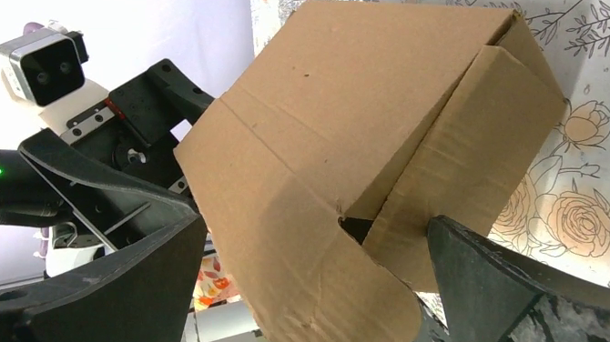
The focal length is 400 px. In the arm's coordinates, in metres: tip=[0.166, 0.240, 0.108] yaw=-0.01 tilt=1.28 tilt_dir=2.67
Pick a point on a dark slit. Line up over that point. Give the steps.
Dark slit: pixel (354, 226)
Where the gripper would land: (528, 182)
Error right in the image ≈ 0.017 m (measured parallel to the ground, though from here the point appears left of the landing spot)
Error up in the image ≈ 0.006 m (measured parallel to the ground, though from here the point appears below the landing spot)
Image right, in the arm's axes = (cos(yaw), sin(yaw)) = (cos(-0.01), sin(-0.01)) = (1.000, -0.010)
Image up, in the arm's axes = (-sin(yaw), cos(yaw)) = (0.010, 1.000)
Move = error right * image right + error up * image up = 0.017 * (1.000, -0.010) + 0.006 * (0.010, 1.000) = (0.017, 0.006) m
Goal = tip + move = (0.166, 0.240) + (0.017, 0.006) = (0.183, 0.246) m
Length of the move = sqrt(0.017^2 + 0.006^2) = 0.018 m
Lined up before the move (within 0.02 m)? 0.018 < 0.02, so yes
